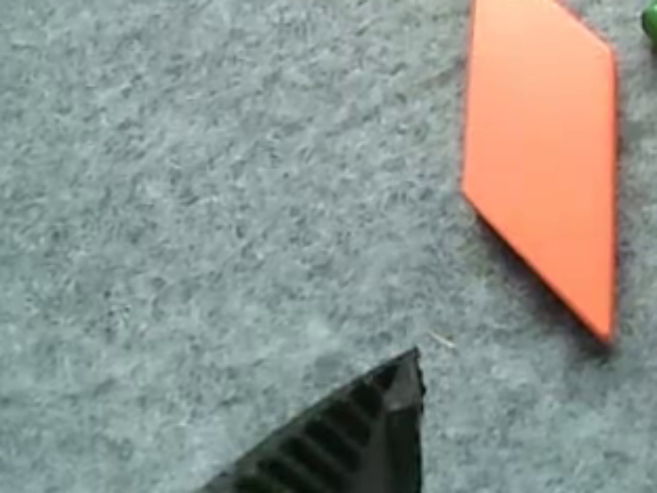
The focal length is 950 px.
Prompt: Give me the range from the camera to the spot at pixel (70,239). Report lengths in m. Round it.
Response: Close to 0.19 metres.

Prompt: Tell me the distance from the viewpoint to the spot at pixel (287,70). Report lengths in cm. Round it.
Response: Close to 18 centimetres.

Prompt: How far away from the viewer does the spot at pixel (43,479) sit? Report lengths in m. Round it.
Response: I'd estimate 0.18 metres.

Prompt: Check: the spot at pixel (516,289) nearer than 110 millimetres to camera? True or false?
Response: false

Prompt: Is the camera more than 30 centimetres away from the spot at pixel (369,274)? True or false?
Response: false

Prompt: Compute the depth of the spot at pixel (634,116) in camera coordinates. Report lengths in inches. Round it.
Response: Roughly 6 inches.

